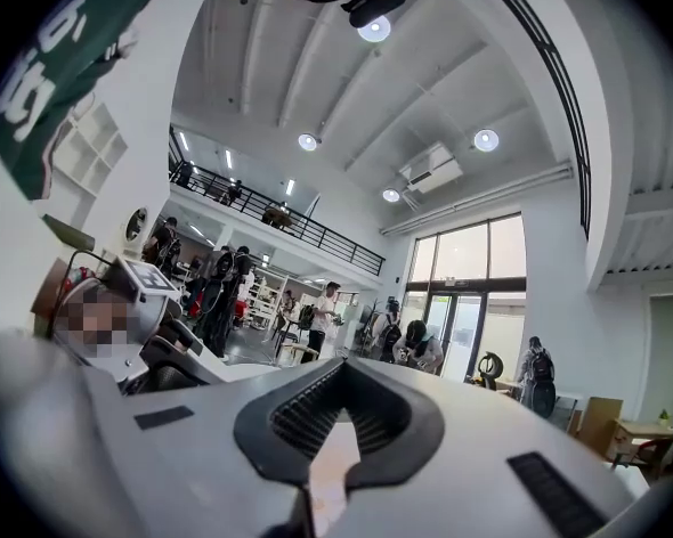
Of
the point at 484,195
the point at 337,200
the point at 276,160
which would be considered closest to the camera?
the point at 484,195

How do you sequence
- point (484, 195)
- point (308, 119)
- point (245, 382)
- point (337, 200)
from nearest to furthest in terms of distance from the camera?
point (245, 382), point (484, 195), point (308, 119), point (337, 200)

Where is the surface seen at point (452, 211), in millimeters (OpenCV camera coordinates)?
(2915, -1479, 3708)

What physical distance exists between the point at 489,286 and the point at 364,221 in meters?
3.969

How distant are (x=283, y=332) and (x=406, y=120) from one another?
16.213ft

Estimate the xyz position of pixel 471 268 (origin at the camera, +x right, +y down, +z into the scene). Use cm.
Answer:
(306.9, -1.9, 327.1)

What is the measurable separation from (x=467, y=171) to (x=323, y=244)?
427.9 centimetres

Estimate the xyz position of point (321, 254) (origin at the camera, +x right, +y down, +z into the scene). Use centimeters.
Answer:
(-42.0, -38.5, 464.7)

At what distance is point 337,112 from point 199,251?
206.43 inches

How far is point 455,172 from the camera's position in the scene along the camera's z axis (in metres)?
3.094

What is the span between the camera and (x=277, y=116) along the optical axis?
3.631 metres

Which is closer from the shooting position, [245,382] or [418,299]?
[245,382]

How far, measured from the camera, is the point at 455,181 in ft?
11.884

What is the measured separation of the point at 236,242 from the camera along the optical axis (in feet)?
14.706

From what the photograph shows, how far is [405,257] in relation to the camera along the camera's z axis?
4934 millimetres

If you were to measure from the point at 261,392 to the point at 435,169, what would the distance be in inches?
178.66

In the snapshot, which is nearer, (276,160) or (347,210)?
(276,160)

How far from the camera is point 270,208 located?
14.380 feet

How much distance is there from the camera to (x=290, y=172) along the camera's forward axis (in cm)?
438.9

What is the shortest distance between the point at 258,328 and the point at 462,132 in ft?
20.948

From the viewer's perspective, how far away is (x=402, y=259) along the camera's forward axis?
501.2 cm

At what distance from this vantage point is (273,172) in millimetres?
4472
